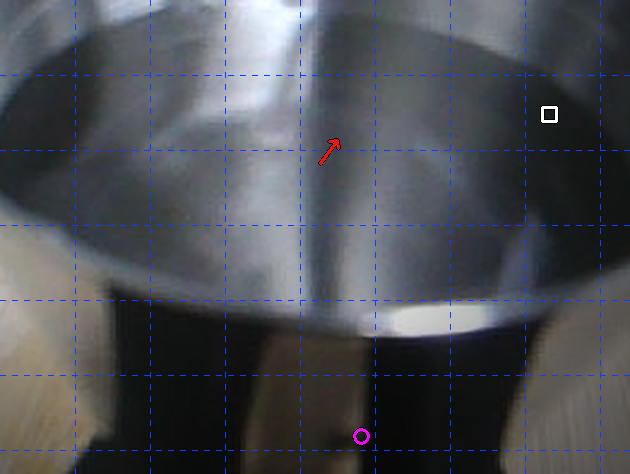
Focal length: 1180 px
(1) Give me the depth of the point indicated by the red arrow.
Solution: roughly 8.6 cm
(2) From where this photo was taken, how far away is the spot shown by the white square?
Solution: roughly 8.2 cm
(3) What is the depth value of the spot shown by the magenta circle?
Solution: roughly 6.3 cm
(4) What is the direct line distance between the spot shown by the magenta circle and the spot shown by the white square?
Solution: roughly 3.0 cm
